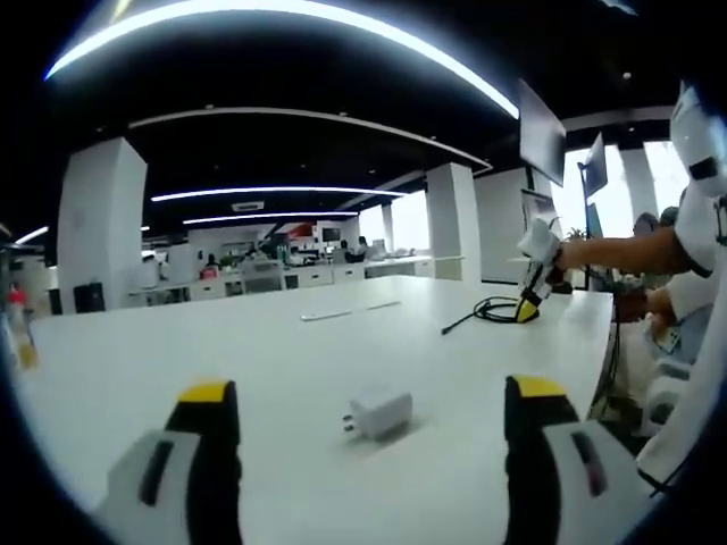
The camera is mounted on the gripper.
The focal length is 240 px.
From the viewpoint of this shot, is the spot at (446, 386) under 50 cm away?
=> yep
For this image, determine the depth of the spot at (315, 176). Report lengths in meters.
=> 4.790 m
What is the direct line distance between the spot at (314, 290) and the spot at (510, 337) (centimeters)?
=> 89.2 cm
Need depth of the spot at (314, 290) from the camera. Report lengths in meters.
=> 1.091 m
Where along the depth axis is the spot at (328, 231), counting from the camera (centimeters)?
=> 584.0 cm
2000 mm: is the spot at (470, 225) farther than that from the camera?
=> yep
